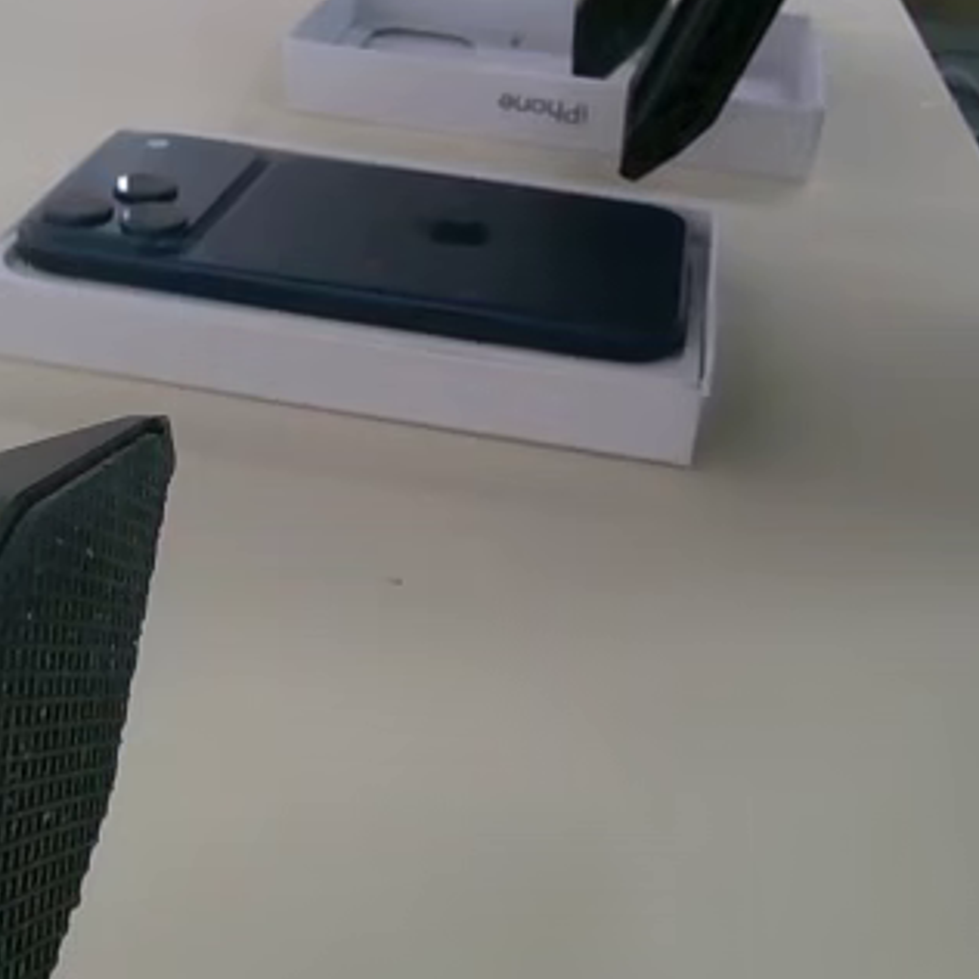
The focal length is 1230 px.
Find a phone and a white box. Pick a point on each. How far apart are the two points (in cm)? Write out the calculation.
Phone: pixel (181, 215), depth ≈ 29.0 cm
White box: pixel (373, 54), depth ≈ 40.6 cm
Offset in the image plane ≈ 7.5 cm
Depth offset = 40.6 − 29.0 = 11.6 cm
Straight-line distance = √(offset in the image plane² + depth offset²) = √(7.5² + 11.6²) = 13.8 cm
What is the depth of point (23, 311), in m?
0.282
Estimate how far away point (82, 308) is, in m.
0.278
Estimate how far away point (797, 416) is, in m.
0.290
